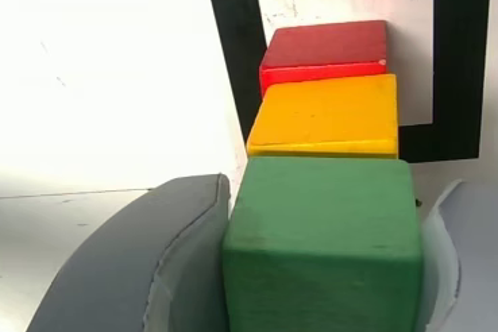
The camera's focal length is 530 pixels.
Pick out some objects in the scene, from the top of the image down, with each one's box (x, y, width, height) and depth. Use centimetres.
red block: [259, 20, 128, 76], 17.3 cm
yellow block: [247, 74, 151, 84], 14.6 cm

